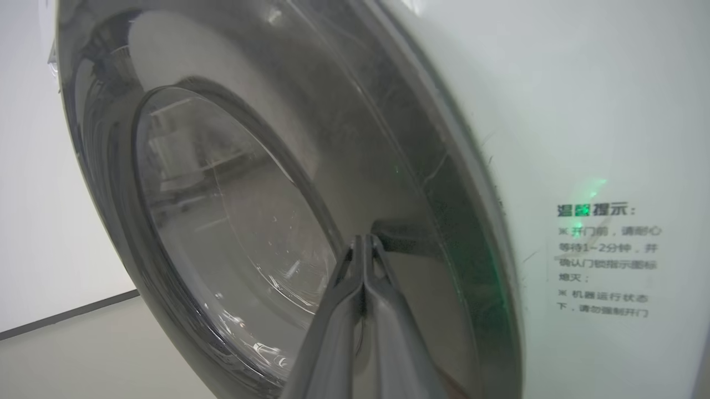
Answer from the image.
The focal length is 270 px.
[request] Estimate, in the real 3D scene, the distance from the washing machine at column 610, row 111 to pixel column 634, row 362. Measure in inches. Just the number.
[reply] 4.8
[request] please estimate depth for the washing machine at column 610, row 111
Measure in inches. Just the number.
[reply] 2.8
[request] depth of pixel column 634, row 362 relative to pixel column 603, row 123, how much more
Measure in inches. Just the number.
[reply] 1.8
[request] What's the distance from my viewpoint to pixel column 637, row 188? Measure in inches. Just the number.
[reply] 2.8
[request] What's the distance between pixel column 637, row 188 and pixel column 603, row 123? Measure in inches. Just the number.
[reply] 0.8
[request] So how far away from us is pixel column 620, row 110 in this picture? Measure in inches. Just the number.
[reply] 2.8
